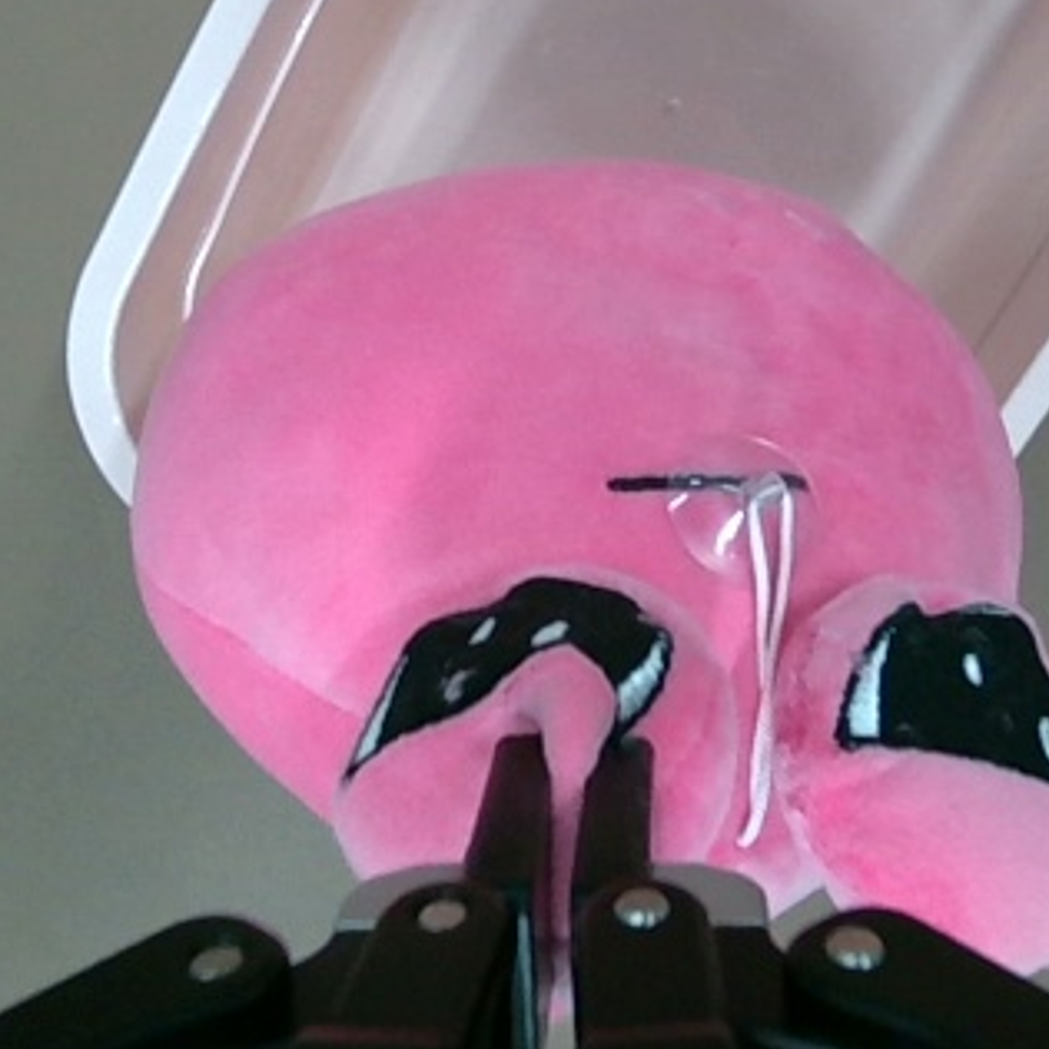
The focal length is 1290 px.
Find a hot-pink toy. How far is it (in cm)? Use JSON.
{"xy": [579, 453], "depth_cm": 20.0}
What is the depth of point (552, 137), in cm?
46.2
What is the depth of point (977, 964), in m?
0.107
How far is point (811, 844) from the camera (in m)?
0.163
